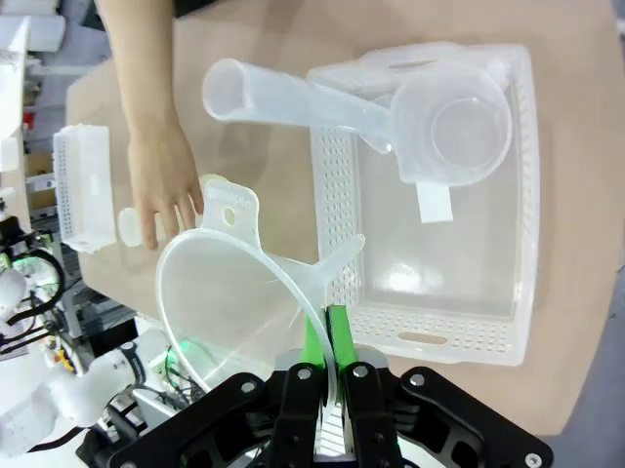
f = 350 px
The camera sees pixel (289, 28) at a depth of 41 centimetres.
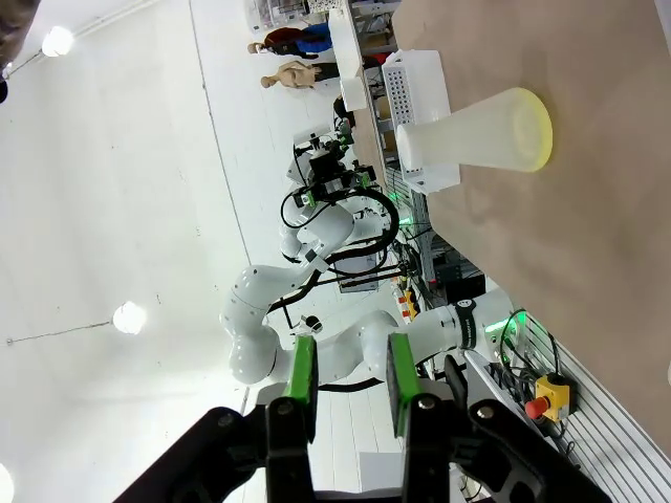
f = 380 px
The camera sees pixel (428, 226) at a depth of 195 centimetres.
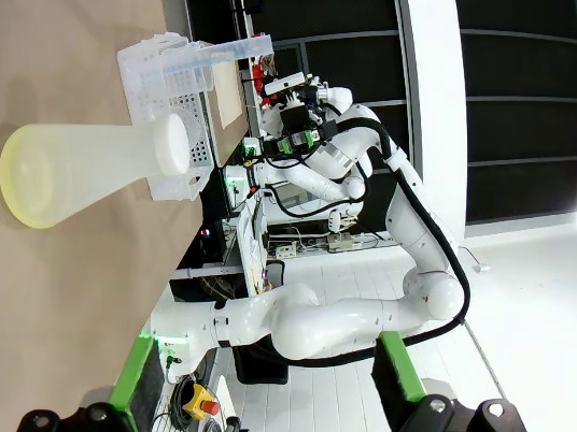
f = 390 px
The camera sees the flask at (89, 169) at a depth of 30 centimetres.
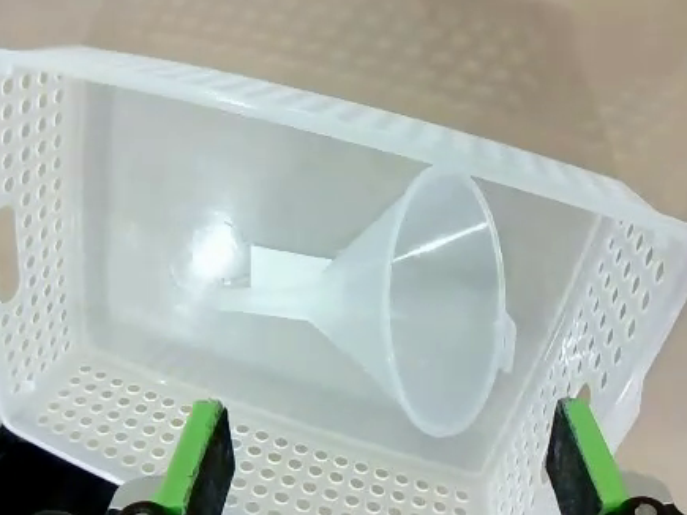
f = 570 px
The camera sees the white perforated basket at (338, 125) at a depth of 17 centimetres.
